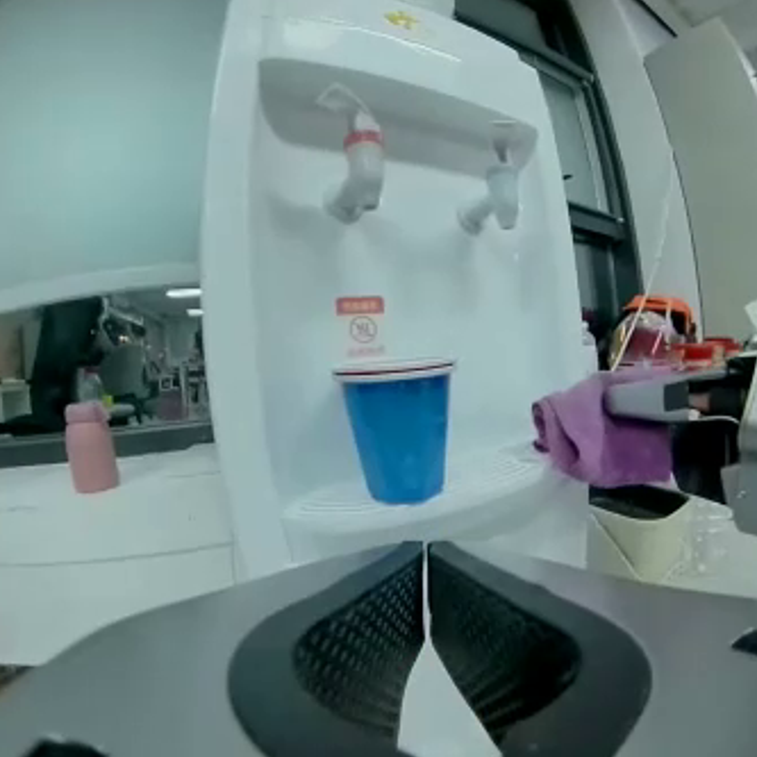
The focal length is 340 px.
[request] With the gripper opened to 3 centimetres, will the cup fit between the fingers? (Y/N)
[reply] N
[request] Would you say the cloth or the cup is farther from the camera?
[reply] the cloth
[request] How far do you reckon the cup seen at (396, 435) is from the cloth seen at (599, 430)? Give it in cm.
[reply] 17.6 centimetres
